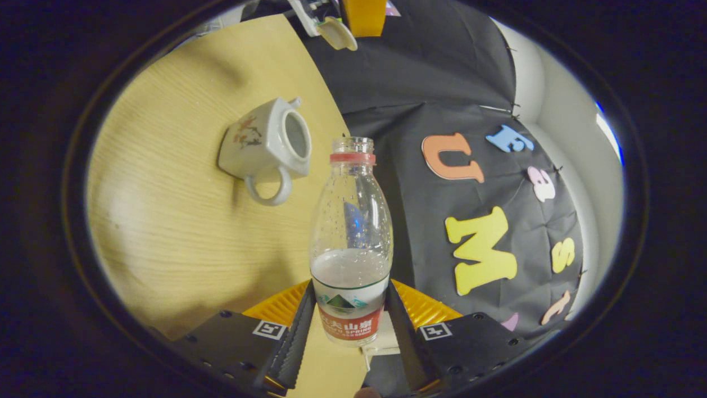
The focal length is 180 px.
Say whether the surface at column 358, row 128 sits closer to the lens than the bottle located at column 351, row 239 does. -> no
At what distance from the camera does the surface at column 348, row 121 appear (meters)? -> approx. 1.052 m
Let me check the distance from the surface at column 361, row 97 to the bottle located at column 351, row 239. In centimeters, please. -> approx. 115.7 cm
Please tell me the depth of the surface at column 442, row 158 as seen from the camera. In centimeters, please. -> approx. 81.3 cm
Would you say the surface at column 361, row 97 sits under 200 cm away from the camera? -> yes
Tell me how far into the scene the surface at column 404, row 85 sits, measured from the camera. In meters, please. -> approx. 0.904 m
